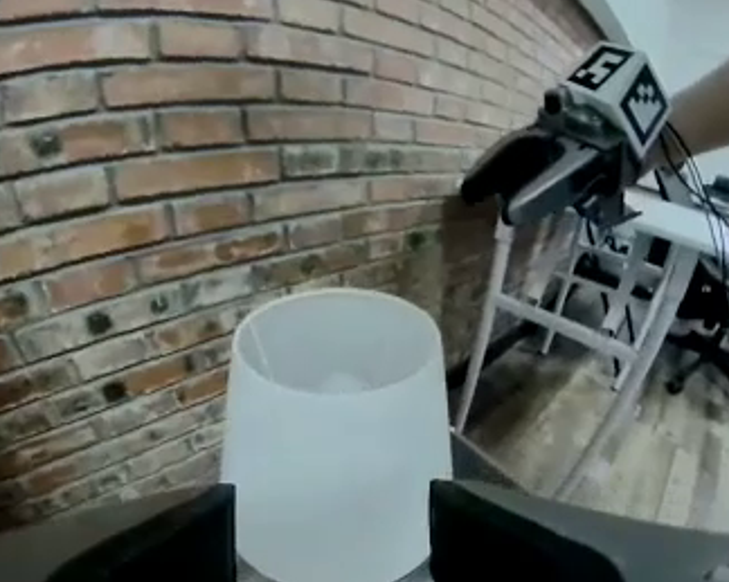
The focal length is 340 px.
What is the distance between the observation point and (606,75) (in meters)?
0.229

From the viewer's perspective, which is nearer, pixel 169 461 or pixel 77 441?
pixel 77 441

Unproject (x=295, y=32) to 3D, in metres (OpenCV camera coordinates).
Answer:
(-0.098, -0.394, 0.450)

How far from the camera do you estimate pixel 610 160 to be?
245mm

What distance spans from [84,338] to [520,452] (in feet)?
3.807

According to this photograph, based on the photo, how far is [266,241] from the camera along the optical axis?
540 millimetres

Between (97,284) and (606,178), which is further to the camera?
(97,284)

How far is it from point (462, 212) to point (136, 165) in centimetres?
75.8

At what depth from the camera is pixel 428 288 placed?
0.906 metres

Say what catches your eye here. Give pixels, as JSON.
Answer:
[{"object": "lamp shade", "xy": [334, 441]}]

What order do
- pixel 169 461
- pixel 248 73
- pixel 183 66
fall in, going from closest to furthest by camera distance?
pixel 183 66 → pixel 248 73 → pixel 169 461

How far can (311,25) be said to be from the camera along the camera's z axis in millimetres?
461

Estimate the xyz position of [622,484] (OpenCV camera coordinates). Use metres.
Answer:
(0.821, 0.590, 0.851)

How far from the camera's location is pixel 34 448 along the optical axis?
0.358 m

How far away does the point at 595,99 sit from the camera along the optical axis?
0.772ft

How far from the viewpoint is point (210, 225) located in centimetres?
46.8

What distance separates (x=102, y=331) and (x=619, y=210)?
0.631m

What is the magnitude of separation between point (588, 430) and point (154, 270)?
1375 millimetres
